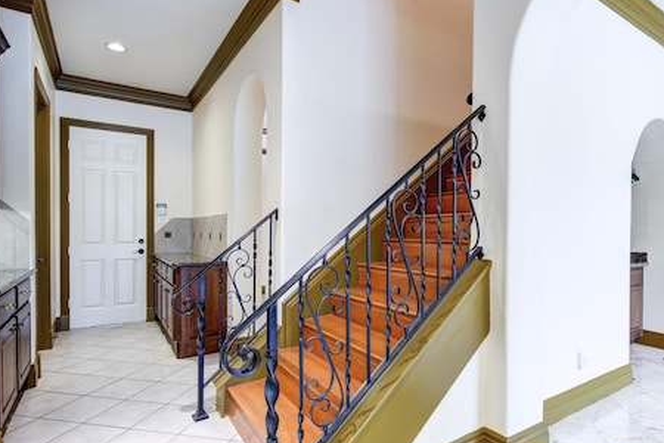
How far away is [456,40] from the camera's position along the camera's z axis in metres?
3.63

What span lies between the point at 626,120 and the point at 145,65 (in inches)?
179

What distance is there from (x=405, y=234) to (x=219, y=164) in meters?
2.23

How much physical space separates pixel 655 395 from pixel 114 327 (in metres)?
5.40

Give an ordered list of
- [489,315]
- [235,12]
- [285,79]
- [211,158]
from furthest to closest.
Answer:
[211,158]
[235,12]
[285,79]
[489,315]

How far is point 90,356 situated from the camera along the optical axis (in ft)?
12.4

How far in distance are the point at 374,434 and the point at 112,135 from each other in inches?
194

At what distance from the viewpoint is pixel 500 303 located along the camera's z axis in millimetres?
1870

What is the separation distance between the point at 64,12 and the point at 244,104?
5.07 ft

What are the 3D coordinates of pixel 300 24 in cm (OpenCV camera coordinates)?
(-21, -140, 286)

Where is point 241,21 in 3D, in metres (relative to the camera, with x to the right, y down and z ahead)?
(-0.73, -1.65, 3.37)

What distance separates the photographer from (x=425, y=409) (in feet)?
5.61

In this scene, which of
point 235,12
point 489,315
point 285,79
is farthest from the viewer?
point 235,12

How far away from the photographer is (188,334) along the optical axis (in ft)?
12.2

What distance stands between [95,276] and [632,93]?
5711 millimetres

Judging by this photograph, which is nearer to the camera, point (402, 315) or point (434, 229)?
point (402, 315)

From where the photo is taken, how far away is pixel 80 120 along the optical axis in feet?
16.1

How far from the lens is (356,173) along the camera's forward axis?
3.08 meters

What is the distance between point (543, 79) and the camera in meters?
1.96

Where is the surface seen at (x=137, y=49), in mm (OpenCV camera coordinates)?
(-1877, -1677, 4052)

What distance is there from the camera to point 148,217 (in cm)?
522

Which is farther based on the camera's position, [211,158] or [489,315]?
[211,158]
